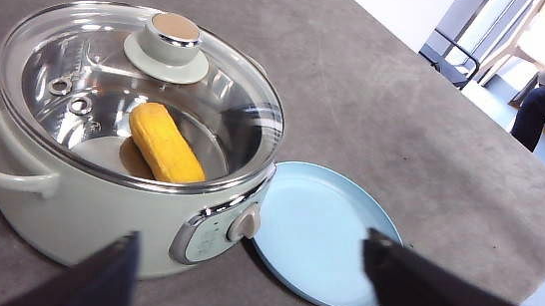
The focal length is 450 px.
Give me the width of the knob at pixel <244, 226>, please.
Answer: About 1.3 in.
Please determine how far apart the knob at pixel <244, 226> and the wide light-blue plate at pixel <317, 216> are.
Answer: About 7.0 in.
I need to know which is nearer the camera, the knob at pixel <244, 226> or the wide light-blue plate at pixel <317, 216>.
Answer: The knob.
